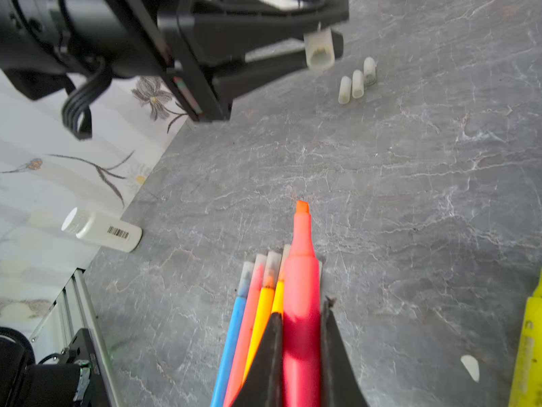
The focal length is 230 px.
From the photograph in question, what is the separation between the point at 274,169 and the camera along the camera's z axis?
0.334 m

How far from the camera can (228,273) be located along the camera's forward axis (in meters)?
0.300

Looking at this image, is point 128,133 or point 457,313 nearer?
point 457,313

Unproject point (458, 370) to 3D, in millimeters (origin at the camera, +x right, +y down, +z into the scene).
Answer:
(120, 100, 135)

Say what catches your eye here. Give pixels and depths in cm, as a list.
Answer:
- uncapped pink pen [300, 281]: 8.7 cm
- yellow pen [539, 327]: 11.2 cm
- small white chip [470, 367]: 13.3 cm
- white bottle [101, 229]: 44.5 cm

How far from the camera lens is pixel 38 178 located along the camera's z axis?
54.6cm

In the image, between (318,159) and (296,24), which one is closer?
(296,24)

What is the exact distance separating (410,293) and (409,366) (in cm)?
4.5

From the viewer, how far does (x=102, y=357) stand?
0.381m

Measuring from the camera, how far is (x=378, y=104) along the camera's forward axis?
10.51 inches

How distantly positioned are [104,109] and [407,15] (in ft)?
2.121

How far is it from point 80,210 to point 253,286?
36.2cm

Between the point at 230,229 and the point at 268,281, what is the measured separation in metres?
0.116

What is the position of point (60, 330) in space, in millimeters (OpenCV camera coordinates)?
(-397, 226, 505)

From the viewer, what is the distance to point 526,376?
109mm

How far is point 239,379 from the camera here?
0.068m

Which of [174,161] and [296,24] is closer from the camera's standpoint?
[296,24]

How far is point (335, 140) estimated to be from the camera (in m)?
0.285
